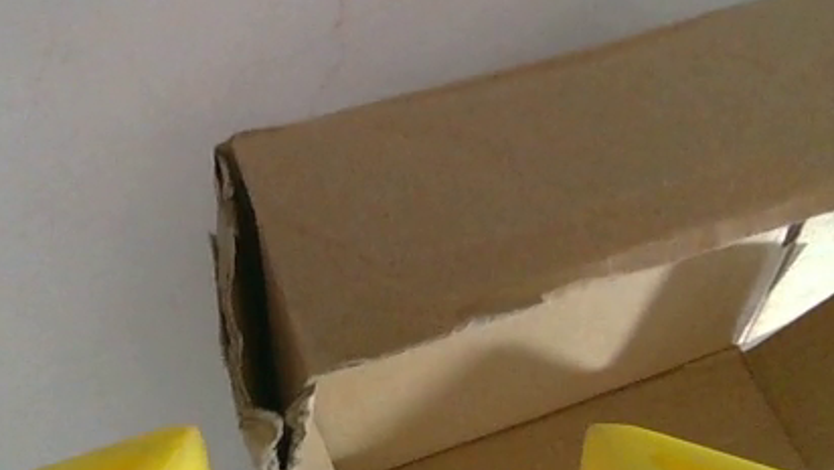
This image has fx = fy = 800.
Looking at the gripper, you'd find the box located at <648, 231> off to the right in this shot.
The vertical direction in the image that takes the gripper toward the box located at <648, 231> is up.
